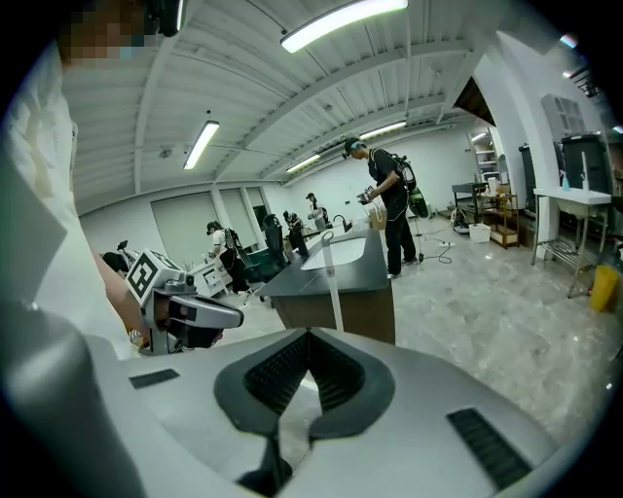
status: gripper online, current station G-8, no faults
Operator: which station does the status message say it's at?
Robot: the current station is G-8.
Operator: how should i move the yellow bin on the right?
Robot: hold it by the rim with both hands and keep it upright so nothing spills.
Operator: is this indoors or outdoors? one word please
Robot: indoors
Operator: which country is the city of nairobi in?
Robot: kenya
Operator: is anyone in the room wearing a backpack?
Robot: yes, someone is
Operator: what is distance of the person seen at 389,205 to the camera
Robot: 56.2 inches
